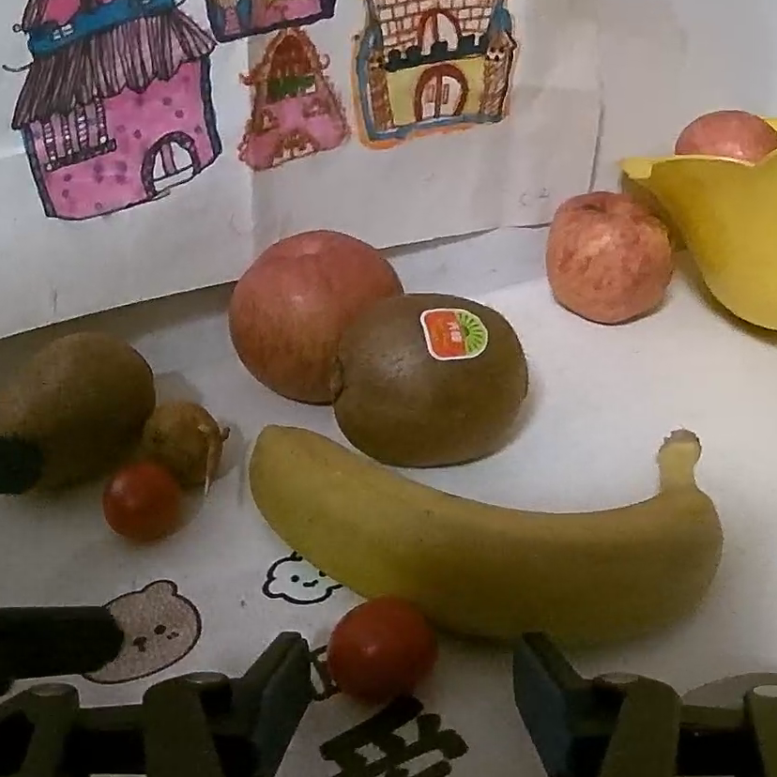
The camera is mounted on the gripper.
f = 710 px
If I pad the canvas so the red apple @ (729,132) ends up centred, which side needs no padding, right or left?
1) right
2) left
2
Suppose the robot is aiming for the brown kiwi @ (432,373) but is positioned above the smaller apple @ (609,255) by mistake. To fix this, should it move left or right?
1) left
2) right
1
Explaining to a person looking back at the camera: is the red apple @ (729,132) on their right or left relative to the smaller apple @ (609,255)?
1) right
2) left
2
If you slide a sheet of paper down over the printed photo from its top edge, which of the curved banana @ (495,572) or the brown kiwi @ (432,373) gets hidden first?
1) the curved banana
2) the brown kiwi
2
